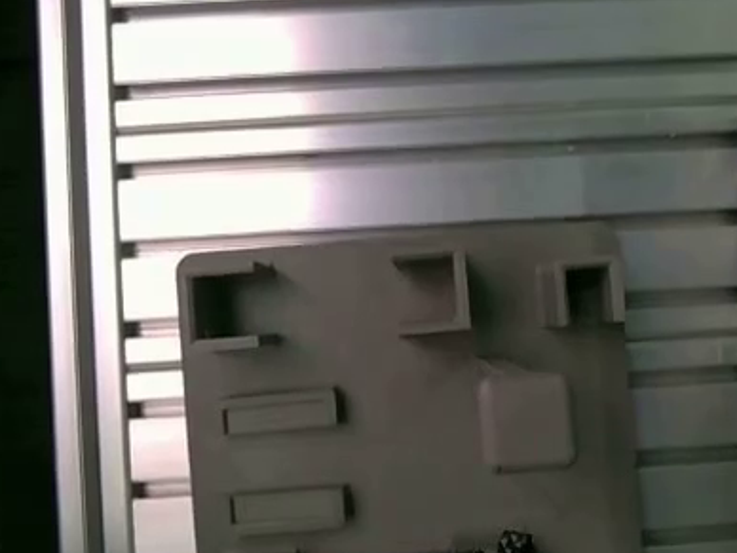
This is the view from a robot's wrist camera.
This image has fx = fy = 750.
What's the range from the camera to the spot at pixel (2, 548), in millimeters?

1229 mm

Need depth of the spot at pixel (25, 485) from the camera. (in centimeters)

122.9 cm

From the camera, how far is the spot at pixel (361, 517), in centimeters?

36.6 cm

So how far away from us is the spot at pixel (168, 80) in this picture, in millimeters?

393 mm

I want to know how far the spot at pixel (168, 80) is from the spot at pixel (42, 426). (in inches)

39.0 in

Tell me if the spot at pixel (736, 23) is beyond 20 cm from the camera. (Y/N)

Y

